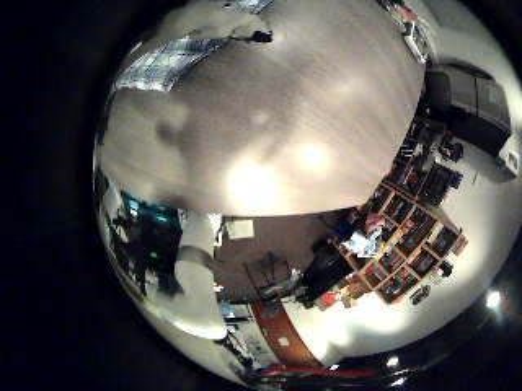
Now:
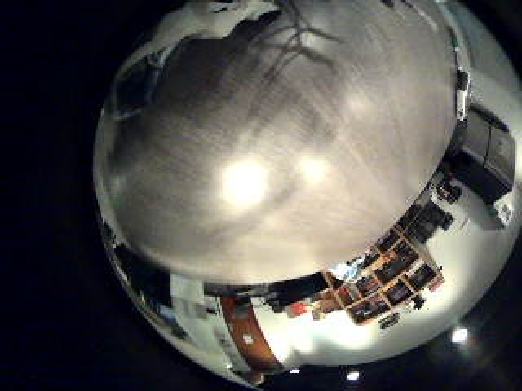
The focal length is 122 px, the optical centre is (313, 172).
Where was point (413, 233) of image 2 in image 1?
[425, 198]
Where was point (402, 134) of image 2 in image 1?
[330, 63]
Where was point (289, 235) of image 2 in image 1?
[271, 129]
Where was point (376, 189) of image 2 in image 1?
[328, 101]
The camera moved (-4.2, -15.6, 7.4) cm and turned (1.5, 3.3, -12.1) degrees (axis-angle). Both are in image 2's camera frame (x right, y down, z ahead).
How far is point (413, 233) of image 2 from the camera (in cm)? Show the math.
Same point in image 1: (425, 198)
Lens distortion: too large to triangulate
Depth ~ 134.3 cm
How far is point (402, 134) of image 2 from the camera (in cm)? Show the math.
Same point in image 1: (330, 63)
Lens distortion: too large to triangulate
Depth ~ 12.6 cm
